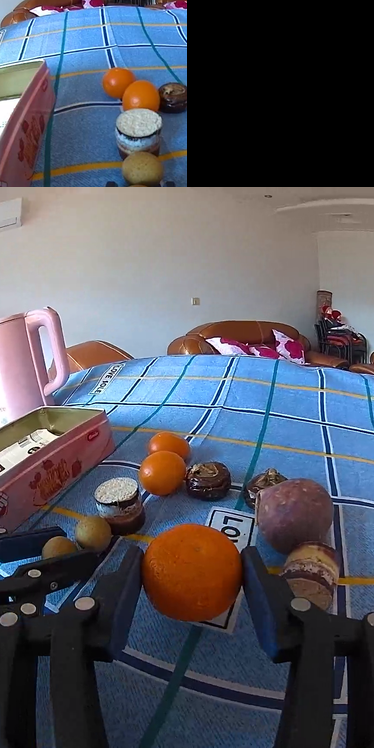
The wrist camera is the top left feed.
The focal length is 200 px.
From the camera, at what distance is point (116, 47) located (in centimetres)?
33.4

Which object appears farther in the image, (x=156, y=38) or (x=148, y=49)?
(x=156, y=38)

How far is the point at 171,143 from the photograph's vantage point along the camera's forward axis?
15.2 cm

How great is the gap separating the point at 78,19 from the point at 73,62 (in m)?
0.144

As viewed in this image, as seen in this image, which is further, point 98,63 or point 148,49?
point 148,49

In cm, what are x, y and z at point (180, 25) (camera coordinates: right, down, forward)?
(17.4, -15.5, 38.9)

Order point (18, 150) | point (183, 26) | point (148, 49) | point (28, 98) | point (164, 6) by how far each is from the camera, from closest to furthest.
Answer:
point (18, 150), point (28, 98), point (148, 49), point (183, 26), point (164, 6)

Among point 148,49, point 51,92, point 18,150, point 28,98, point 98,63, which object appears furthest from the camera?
point 148,49

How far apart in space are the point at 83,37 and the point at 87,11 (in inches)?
3.85

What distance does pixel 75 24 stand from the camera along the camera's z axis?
0.397 metres

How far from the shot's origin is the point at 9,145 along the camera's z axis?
11.9cm

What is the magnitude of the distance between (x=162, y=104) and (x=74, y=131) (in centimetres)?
8.6

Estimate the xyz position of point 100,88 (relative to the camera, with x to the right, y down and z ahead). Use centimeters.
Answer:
(0.9, -0.6, 23.7)

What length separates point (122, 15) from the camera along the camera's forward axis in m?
0.411

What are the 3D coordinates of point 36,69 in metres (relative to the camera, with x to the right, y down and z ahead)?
(-0.065, -0.028, 0.221)

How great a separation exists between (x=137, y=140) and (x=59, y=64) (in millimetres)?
216

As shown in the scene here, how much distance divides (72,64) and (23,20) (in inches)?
87.01

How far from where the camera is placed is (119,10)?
423 mm

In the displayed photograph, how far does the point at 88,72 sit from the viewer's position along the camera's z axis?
0.277 m

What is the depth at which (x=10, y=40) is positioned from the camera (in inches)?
15.22

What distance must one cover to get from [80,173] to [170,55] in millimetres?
249

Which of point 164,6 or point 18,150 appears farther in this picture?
point 164,6

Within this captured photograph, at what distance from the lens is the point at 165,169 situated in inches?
5.13
